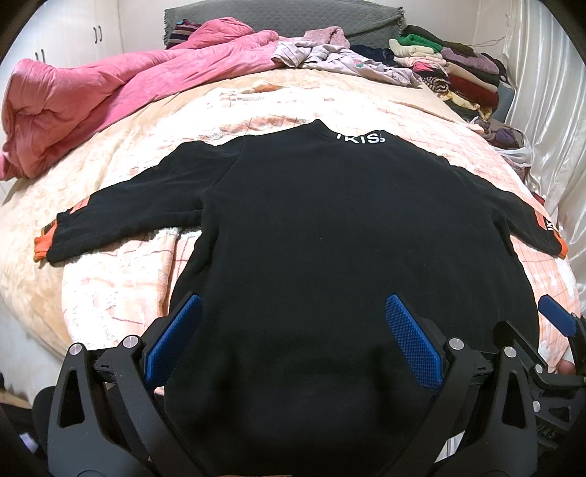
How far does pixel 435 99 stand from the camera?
74.1cm

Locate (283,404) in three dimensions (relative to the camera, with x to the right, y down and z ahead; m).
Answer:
(-0.007, 0.117, 0.123)

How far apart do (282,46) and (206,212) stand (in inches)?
39.03

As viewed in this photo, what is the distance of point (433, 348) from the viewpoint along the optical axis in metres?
0.06

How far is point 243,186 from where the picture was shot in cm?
23.7

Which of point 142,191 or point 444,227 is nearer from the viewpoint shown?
point 444,227

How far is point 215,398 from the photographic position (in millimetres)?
122

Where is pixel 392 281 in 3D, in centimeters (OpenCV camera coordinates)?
(8.8, 4.3, 18.5)

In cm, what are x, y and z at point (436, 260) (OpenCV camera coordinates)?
(15.0, 2.8, 20.1)

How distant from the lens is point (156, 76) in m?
0.58

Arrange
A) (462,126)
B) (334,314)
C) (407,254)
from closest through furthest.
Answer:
(334,314), (407,254), (462,126)

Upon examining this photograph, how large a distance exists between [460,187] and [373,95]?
497mm

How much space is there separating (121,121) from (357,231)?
76.1 cm

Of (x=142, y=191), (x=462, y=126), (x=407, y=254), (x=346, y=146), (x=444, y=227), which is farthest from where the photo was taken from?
(x=462, y=126)

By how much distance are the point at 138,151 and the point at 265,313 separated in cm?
37.8

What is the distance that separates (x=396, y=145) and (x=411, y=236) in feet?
0.66

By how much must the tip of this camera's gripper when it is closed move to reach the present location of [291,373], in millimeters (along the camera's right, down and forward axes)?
(-1, 63, 6)

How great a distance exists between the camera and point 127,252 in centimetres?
19.5

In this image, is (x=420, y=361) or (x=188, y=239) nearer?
(x=420, y=361)

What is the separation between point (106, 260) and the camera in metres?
0.19

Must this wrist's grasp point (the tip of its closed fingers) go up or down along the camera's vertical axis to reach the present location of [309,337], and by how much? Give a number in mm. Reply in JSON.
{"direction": "down", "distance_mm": 40}

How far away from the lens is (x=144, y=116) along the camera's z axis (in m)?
0.49

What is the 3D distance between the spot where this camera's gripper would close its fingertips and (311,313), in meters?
0.04

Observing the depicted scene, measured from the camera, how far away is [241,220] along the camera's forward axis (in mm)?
211

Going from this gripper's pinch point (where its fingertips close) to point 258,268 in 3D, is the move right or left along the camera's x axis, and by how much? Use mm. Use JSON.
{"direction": "left", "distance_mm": 29}

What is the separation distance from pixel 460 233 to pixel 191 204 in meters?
0.32

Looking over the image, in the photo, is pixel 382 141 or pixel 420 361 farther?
pixel 382 141
